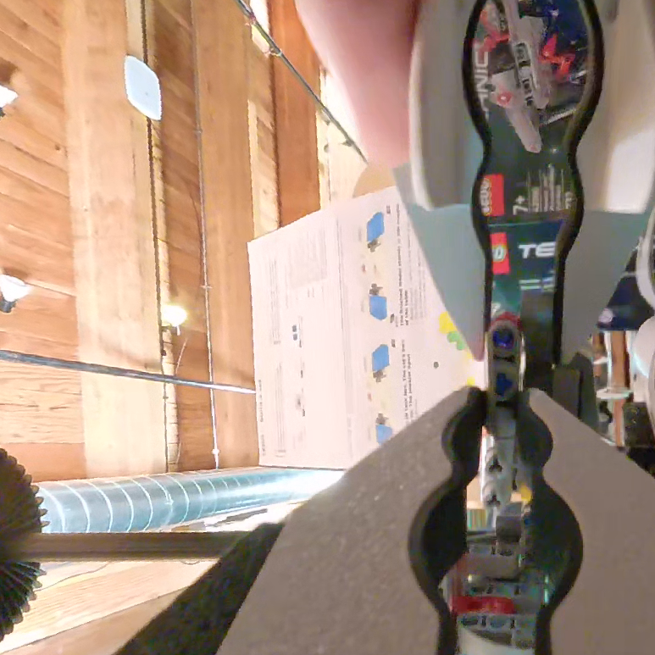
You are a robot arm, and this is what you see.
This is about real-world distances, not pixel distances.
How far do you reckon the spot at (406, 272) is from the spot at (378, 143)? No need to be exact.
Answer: ~22 inches.
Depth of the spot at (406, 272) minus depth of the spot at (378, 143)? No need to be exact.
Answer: ~22 inches.
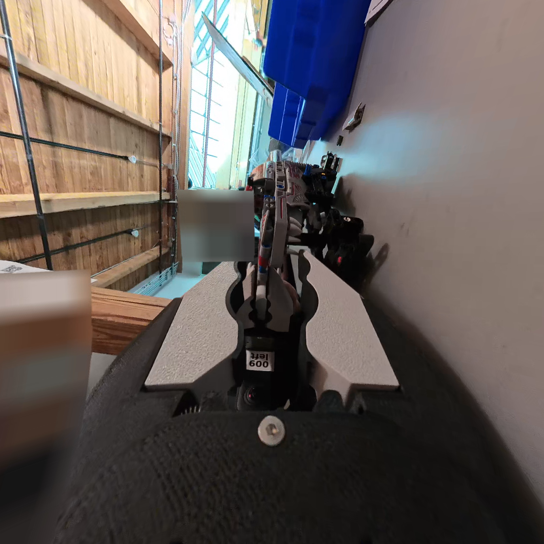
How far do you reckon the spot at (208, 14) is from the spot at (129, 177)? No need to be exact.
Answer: ~142 inches.
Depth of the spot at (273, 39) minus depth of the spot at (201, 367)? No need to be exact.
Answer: ~7 inches.
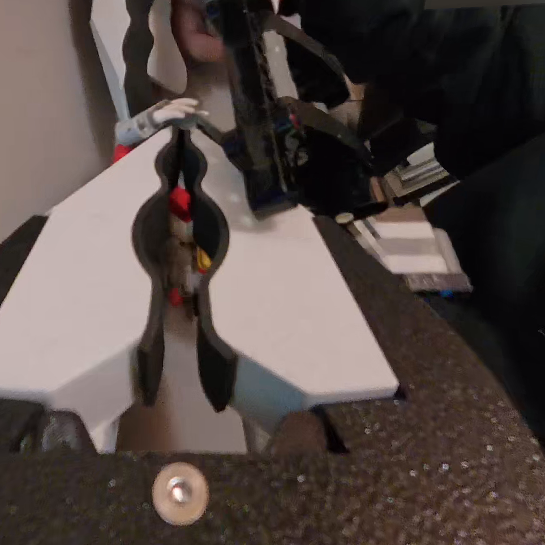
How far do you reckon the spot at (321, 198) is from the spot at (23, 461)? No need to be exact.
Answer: ~4 inches.
